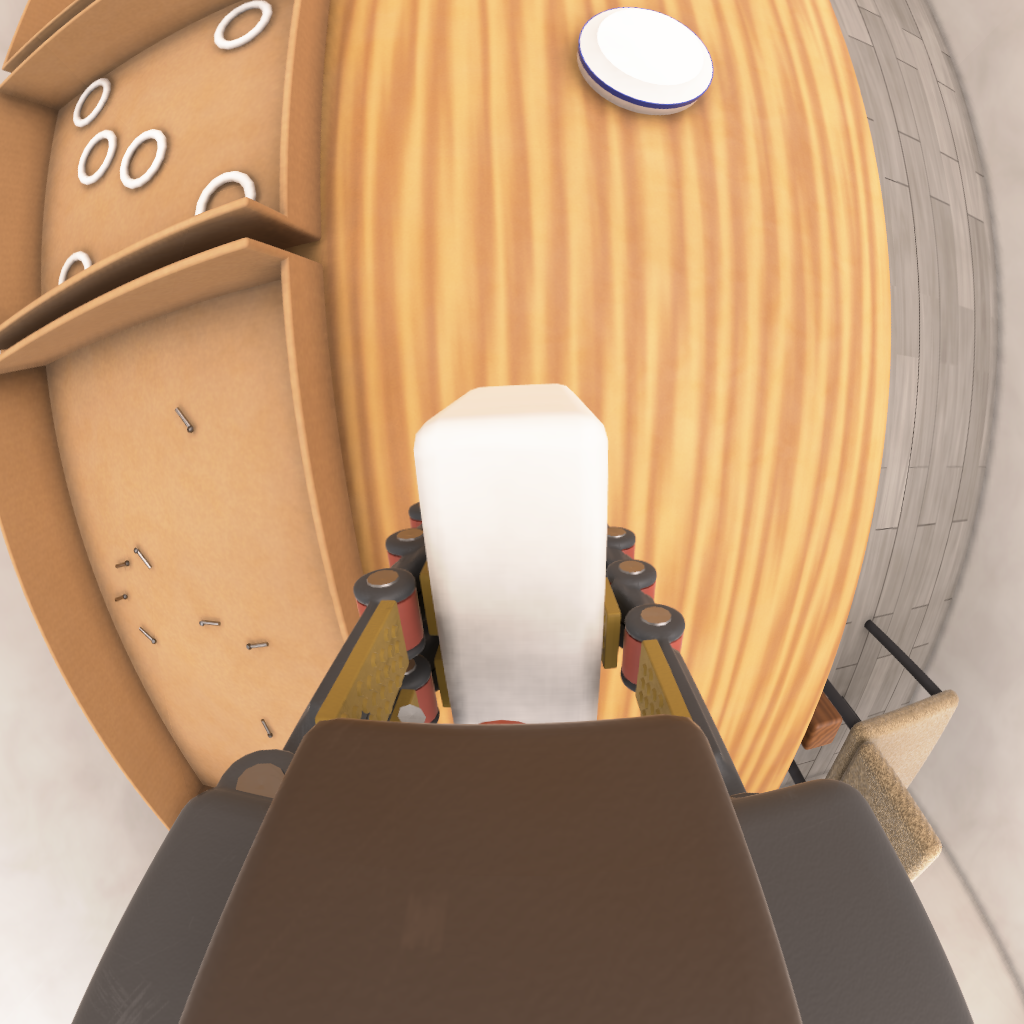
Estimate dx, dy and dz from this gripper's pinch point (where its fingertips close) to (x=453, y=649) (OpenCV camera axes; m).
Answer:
(-0.018, 0.016, -0.069)

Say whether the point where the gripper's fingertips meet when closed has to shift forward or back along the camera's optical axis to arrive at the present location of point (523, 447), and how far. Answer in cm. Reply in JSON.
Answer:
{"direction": "back", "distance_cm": 8.5}

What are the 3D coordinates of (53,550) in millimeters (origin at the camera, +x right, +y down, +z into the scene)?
(-531, 45, 349)

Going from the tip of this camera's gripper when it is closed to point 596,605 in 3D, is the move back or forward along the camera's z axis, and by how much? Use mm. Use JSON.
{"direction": "back", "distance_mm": 73}

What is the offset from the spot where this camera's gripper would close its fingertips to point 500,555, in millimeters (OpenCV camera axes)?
(-7, -6, -78)

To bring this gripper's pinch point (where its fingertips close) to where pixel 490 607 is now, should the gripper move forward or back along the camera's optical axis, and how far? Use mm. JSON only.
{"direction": "back", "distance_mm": 74}

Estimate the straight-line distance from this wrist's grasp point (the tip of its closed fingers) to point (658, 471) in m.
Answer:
0.238

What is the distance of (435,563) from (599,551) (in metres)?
0.033

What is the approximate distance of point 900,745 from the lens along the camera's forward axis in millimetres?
835

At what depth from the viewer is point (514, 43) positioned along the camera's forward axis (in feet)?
0.800

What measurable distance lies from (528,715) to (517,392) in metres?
0.085

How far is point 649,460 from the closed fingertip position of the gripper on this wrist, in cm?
23.4

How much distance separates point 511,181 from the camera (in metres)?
0.293

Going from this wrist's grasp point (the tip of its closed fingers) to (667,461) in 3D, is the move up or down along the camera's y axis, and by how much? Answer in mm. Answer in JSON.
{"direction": "up", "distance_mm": 56}

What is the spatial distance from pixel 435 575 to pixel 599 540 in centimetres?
3.4

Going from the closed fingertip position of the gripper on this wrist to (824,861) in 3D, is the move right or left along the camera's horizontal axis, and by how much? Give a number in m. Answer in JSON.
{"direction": "right", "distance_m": 0.028}

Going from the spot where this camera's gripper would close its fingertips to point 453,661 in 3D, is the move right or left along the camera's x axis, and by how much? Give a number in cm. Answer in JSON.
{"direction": "left", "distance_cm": 1.8}

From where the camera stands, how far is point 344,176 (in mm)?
288

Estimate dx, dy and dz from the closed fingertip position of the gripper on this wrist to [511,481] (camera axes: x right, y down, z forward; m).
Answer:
(-0.005, -0.020, -0.083)

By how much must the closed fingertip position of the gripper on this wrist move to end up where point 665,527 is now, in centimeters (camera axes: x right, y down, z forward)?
(12.8, -0.1, 21.9)
